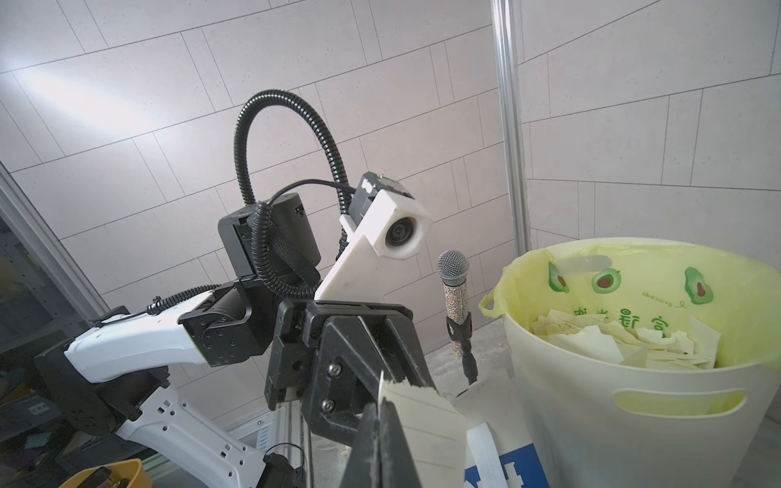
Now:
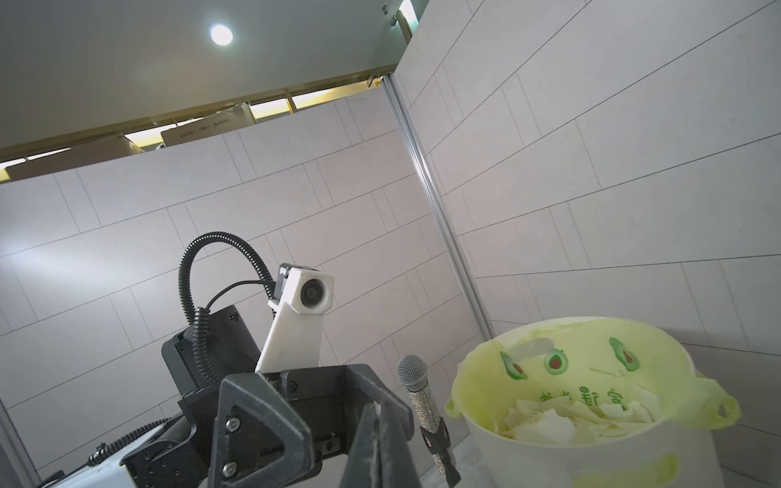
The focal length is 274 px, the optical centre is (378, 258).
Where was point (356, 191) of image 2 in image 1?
[410, 43]
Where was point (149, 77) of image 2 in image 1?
out of view
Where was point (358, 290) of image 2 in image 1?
[396, 172]
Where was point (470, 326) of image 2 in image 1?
[506, 230]
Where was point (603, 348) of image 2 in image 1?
[673, 276]
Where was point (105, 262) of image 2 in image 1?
[122, 97]
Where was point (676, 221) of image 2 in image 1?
out of view
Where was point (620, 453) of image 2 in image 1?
[686, 383]
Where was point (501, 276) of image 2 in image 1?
[561, 181]
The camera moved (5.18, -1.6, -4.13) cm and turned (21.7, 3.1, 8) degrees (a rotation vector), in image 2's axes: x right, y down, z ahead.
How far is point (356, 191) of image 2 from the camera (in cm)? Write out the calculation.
Same point in image 1: (410, 43)
Lens distortion: small, but non-square pixels can throw off triangulation
Depth ≈ 77.2 cm
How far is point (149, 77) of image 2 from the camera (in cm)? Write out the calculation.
Same point in image 1: out of view, so can't triangulate
Depth ≈ 133.8 cm
